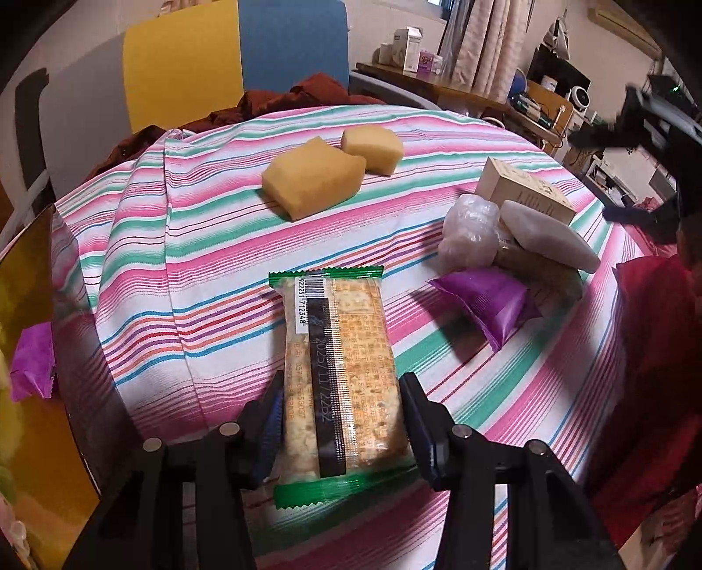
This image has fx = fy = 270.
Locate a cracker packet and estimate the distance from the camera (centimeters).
340,377, 10 cm
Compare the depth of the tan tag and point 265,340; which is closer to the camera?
Tan tag not found.
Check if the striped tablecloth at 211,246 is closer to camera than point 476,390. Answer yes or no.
No.
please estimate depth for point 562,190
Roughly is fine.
Around 33 cm.
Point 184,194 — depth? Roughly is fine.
Around 19 cm.
